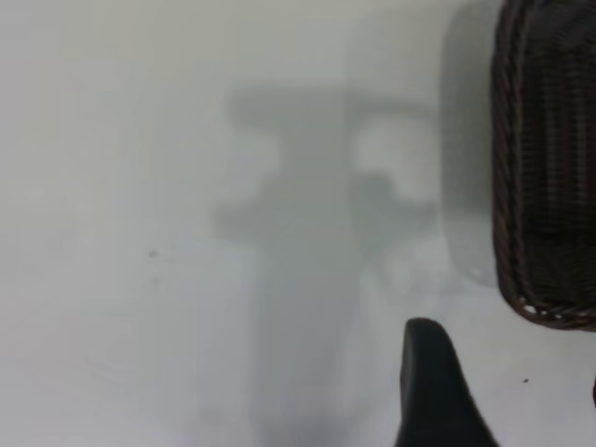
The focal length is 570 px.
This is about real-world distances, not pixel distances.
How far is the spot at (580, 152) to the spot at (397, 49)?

around 6in

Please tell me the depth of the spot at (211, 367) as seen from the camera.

around 18in

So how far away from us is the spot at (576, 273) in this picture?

around 14in

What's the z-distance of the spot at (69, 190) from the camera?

around 17in

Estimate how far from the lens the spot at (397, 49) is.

around 16in

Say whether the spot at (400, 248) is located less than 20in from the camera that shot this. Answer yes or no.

yes

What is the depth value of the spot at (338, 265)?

around 17in

